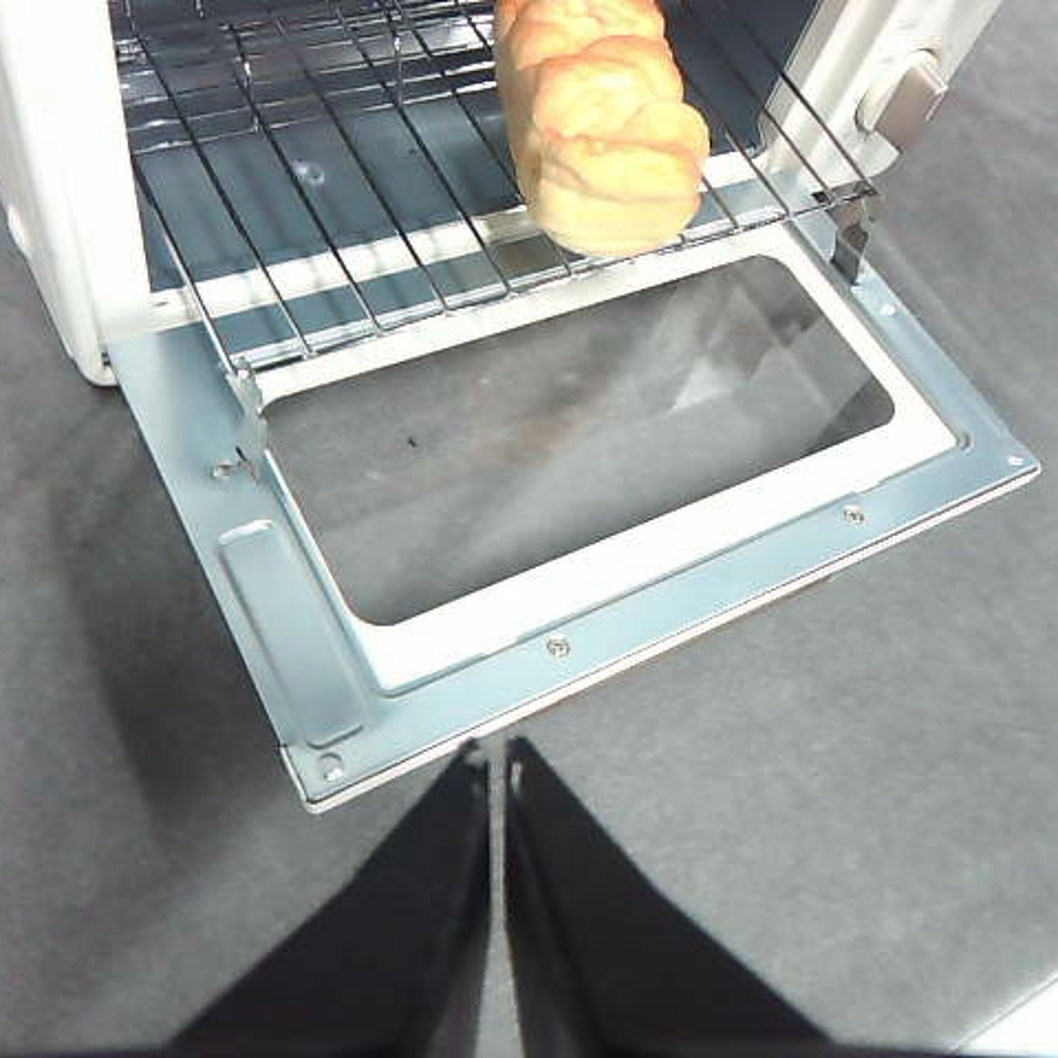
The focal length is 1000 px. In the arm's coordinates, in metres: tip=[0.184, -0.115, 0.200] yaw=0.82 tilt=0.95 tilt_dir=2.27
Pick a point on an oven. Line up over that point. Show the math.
Oven: pixel (479, 463)
Going straight down, the gripper lands at: (391, 978)
Gap right in the picture ≈ 0.022 m
Gap up in the picture ≈ 0.176 m
Picture right, in the arm's axes = (cos(yaw), sin(yaw)) = (cos(0.82), sin(0.82)) = (0.682, 0.731)
Picture up, in the arm's axes = (-sin(yaw), cos(yaw)) = (-0.731, 0.682)
Move = gap right × picture right + gap up × picture up = 0.022 × (0.682, 0.731) + 0.176 × (-0.731, 0.682) = (-0.114, 0.136) m
Target = tip + move = (0.184, -0.115) + (-0.114, 0.136) = (0.070, 0.021) m
Distance to move = √((-0.114)² + 0.136²) = 0.177 m
Lined up before the move (within 0.02 m)? 0.177 ≥ 0.02, so no
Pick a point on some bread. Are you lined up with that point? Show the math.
Bread: pixel (607, 142)
Going straight down, the gripper lands at: (391, 978)
Gap right in the picture ≈ 0.042 m
Gap up in the picture ≈ 0.212 m
Picture right, in the arm's axes = (cos(yaw), sin(yaw)) = (cos(0.82), sin(0.82)) = (0.682, 0.731)
Picture up, in the arm's axes = (-sin(yaw), cos(yaw)) = (-0.731, 0.682)
Move = gap right × picture right + gap up × picture up = 0.042 × (0.682, 0.731) + 0.212 × (-0.731, 0.682) = (-0.126, 0.175) m
Target = tip + move = (0.184, -0.115) + (-0.126, 0.175) = (0.058, 0.060) m
Distance to move = √((-0.126)² + 0.175²) = 0.216 m
Lined up (within 0.02 m)? 0.216 ≥ 0.02, so no
